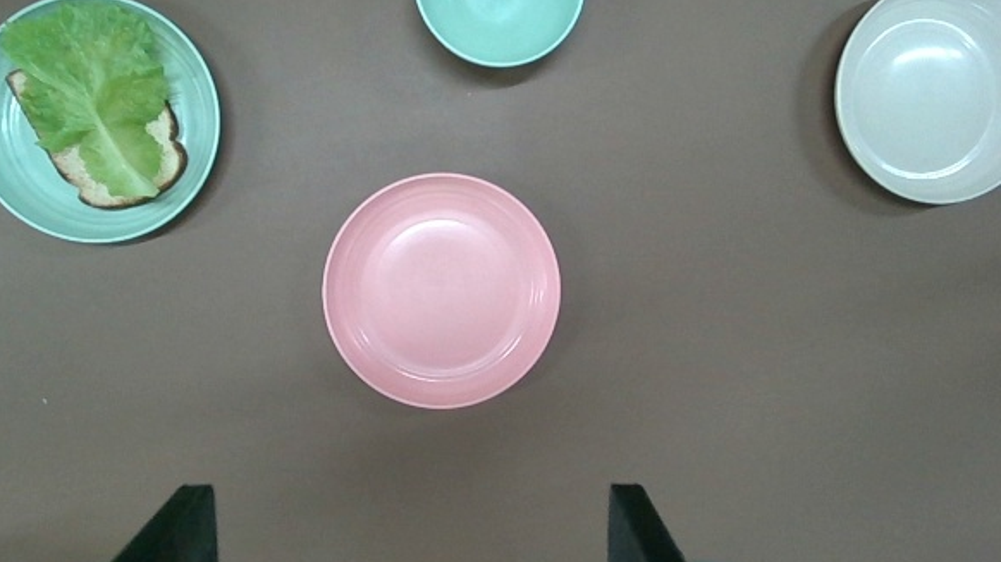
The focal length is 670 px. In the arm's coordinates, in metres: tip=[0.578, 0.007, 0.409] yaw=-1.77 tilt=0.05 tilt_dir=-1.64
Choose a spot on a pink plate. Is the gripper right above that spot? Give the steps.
Pink plate: at (441, 296)
Where the gripper would land: (418, 283)
Offset right in the image: about 0.019 m
Offset up in the image: about -0.013 m
Image right, in the arm's axes = (cos(yaw), sin(yaw)) = (cos(-1.77), sin(-1.77)) = (-0.198, -0.980)
Image up, in the arm's axes = (-sin(yaw), cos(yaw)) = (0.980, -0.198)
Move = offset right * image right + offset up * image up = 0.019 * (-0.198, -0.980) + (-0.013) * (0.980, -0.198) = (-0.017, -0.016) m
Goal = tip + move = (0.578, 0.007) + (-0.017, -0.016) = (0.561, -0.009) m
Distance to move = sqrt((-0.017)^2 + (-0.016)^2) = 0.023 m
Lined up (within 0.02 m)? 0.023 >= 0.02, so no
